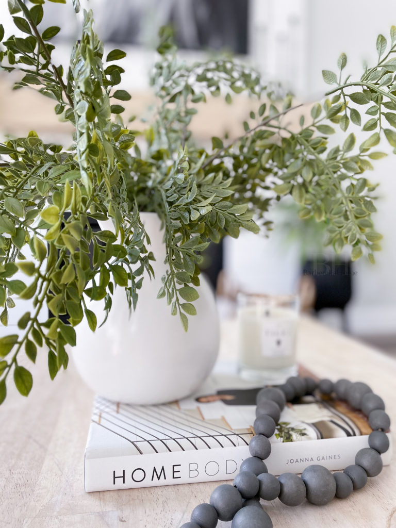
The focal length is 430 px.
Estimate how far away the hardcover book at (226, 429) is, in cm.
46.9
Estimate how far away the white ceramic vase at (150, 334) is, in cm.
52.2
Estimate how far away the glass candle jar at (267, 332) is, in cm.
69.0
